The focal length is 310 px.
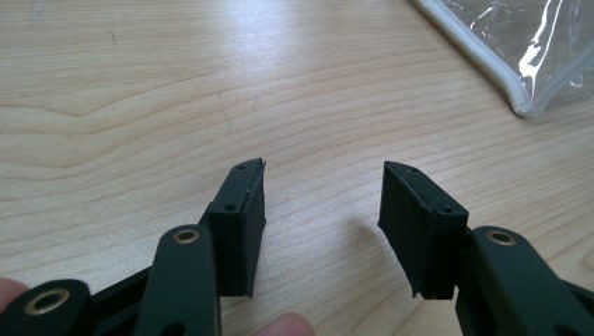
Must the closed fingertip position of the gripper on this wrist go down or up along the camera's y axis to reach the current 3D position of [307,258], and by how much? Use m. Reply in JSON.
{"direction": "down", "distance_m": 0.023}

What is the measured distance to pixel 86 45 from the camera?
145 mm

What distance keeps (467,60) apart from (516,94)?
35 millimetres

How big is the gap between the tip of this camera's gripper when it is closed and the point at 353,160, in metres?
0.02

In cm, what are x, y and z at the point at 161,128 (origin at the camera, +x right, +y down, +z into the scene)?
(-5.6, -1.7, 12.5)

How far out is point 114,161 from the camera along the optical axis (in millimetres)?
114

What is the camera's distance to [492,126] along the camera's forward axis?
0.15 metres

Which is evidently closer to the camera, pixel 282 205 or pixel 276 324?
pixel 276 324

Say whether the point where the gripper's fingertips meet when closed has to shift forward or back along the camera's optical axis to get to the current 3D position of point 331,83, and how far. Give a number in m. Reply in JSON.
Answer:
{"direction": "forward", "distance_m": 0.039}

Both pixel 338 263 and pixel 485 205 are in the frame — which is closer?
pixel 338 263

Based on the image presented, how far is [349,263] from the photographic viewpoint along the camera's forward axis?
0.344ft

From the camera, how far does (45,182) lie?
0.11m

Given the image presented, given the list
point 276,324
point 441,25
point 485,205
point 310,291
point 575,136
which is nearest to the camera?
point 276,324

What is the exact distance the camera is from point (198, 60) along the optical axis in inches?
5.86

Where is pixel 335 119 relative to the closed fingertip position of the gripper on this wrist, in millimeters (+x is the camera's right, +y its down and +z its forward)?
(8, -30, 26)

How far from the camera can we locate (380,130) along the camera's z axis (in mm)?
140

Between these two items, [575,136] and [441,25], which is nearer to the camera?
[575,136]

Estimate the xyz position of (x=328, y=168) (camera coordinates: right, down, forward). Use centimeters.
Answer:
(1.3, 0.0, 12.5)

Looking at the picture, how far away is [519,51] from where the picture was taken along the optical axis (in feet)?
0.62

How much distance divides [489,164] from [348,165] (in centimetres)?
6.7

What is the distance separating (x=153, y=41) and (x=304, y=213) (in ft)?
0.39

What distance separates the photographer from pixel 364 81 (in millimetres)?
156

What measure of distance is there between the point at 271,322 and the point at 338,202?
49mm

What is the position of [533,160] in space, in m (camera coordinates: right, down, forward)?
(0.111, -0.004, 0.142)

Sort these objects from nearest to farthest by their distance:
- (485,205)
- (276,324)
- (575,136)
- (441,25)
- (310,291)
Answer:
(276,324) → (310,291) → (485,205) → (575,136) → (441,25)

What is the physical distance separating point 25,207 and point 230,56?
104 mm
